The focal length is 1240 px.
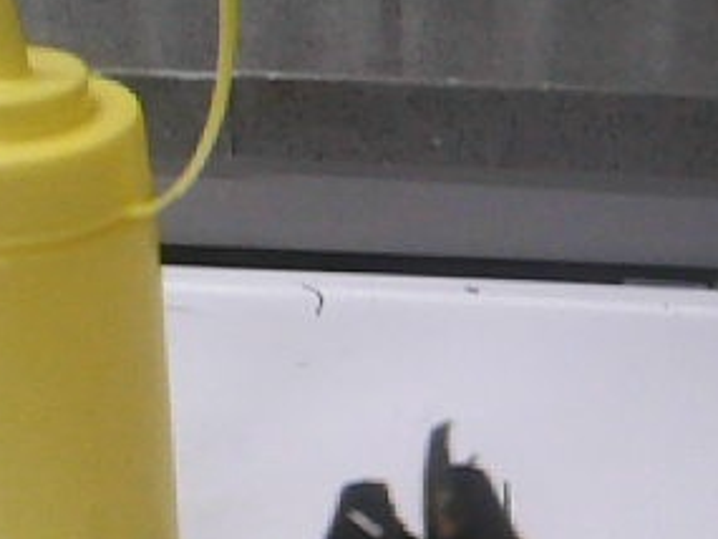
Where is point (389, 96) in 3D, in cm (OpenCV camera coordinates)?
(1.3, -7.4, 52.8)

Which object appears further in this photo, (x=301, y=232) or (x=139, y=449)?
(x=301, y=232)

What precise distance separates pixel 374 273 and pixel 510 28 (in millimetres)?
134

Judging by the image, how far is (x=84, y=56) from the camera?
55.0 cm

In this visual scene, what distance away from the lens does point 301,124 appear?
1.767 feet

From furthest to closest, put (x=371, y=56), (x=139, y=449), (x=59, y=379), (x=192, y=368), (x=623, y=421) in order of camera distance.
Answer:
(x=371, y=56), (x=192, y=368), (x=623, y=421), (x=139, y=449), (x=59, y=379)

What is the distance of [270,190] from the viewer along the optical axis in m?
0.564

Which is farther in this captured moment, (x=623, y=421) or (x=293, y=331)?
(x=293, y=331)

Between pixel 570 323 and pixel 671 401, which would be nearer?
pixel 671 401

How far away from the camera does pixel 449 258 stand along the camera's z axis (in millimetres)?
575

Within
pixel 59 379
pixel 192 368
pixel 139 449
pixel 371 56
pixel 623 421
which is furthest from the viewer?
pixel 371 56

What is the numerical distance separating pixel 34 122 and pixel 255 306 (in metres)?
0.275

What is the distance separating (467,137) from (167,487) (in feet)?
0.807

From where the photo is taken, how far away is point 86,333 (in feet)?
0.965

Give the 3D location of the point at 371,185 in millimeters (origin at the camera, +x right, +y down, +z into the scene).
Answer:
(6, -38, 557)

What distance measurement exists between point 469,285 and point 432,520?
46.5cm

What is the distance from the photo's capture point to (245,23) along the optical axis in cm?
59.2

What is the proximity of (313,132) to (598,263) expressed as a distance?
5.73 inches

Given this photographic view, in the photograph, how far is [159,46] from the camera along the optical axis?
56.1 cm

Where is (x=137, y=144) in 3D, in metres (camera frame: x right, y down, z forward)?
(-0.053, -0.030, 0.298)

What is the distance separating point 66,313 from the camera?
0.949 feet

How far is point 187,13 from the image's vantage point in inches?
23.95

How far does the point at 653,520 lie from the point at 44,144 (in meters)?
0.248
